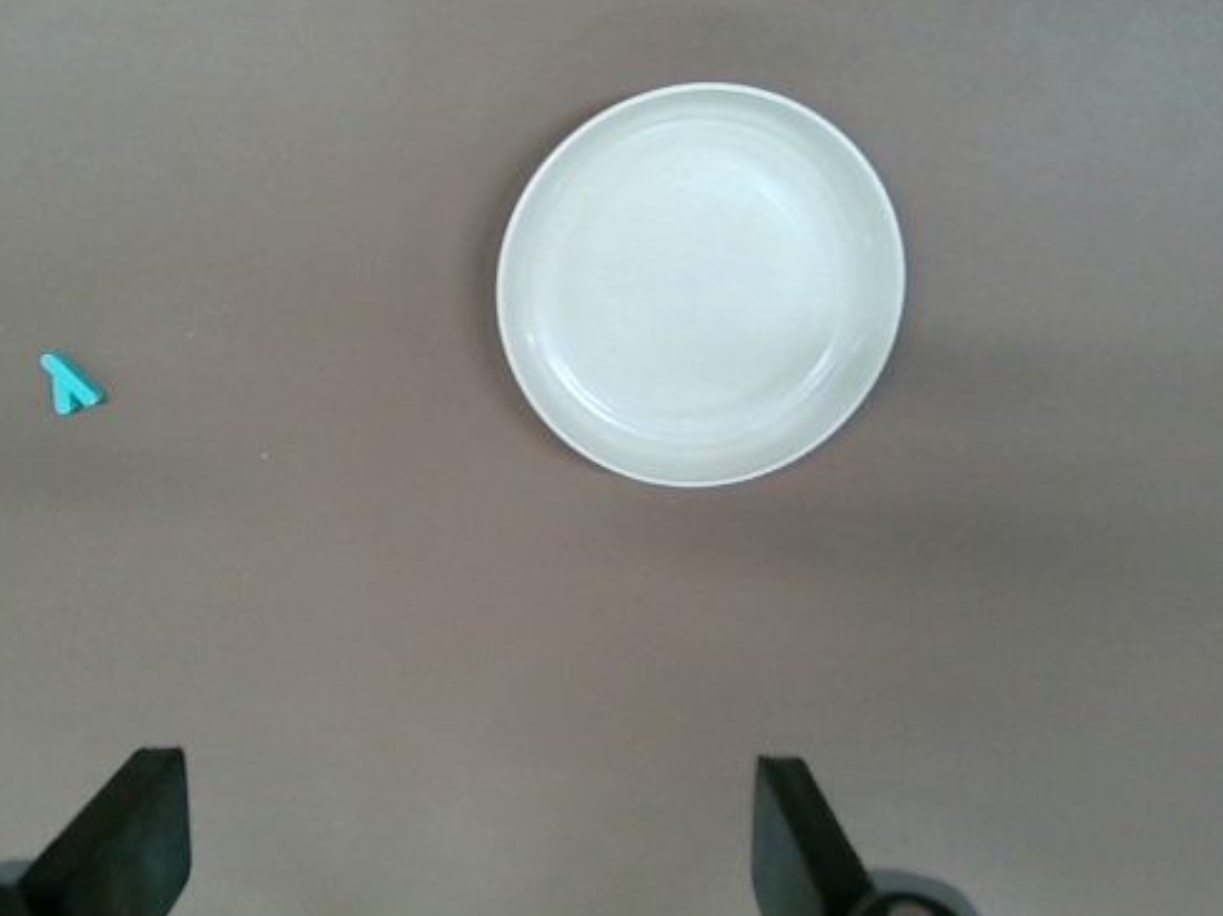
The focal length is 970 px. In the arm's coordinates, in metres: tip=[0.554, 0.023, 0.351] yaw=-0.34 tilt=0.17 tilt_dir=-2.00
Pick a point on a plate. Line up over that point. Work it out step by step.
Plate: at (700, 265)
Going straight down, the gripper lands at: (523, 359)
Error right in the picture: about 0.088 m
Error up in the picture: about 0.044 m
Picture right, in the arm's axes = (cos(yaw), sin(yaw)) = (cos(-0.34), sin(-0.34)) = (0.943, -0.333)
Picture up, in the arm's axes = (-sin(yaw), cos(yaw)) = (0.333, 0.943)
Move = error right * picture right + error up * picture up = 0.088 * (0.943, -0.333) + 0.044 * (0.333, 0.943) = (0.098, 0.012) m
New position = tip + move = (0.554, 0.023) + (0.098, 0.012) = (0.652, 0.035) m
Distance to move = sqrt(0.098^2 + 0.012^2) = 0.099 m
Lined up already (within 0.02 m)? 0.099 >= 0.02, so no
